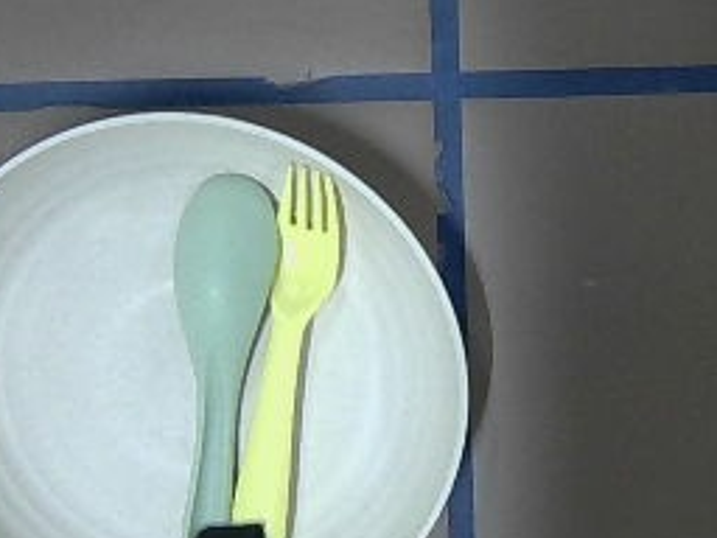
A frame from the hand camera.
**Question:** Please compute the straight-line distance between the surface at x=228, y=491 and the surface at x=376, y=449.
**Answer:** Best guess: 2.3 in.

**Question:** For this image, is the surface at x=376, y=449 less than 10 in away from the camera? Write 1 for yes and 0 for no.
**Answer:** 0

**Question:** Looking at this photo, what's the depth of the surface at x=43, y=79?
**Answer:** Roughly 18.9 in from the viewpoint.

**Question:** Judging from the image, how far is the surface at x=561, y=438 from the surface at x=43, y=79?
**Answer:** Roughly 8.9 in.

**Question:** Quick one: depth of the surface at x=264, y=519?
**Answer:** The surface at x=264, y=519 sits about 19.0 in away.

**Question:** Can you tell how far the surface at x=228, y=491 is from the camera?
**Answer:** Approximately 19.7 in.

